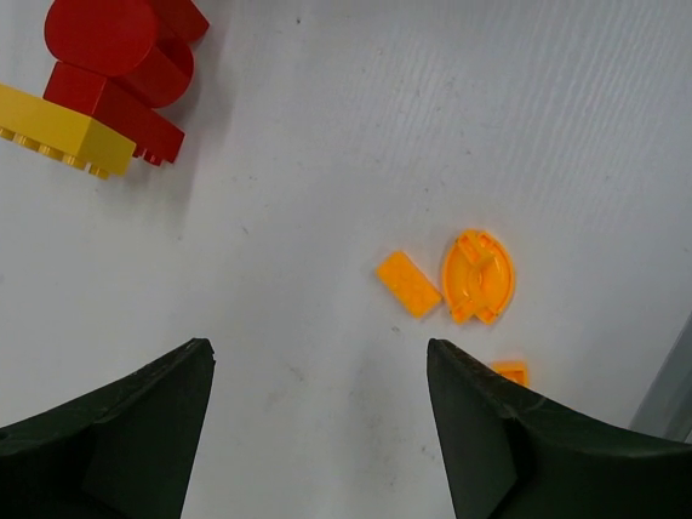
Q: Should the camera pan left to bring the orange disc to the centre of the shot?
A: No.
Q: Suppose the gripper grabbed at its current spot and missed the orange disc; from the camera's view, was the miss to the right or left of the orange disc?
A: Left.
